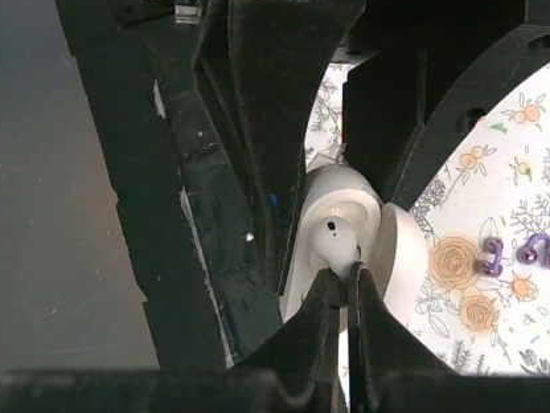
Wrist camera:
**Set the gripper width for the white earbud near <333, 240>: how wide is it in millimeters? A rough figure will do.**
15 mm

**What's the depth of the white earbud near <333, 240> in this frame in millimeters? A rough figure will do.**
141 mm

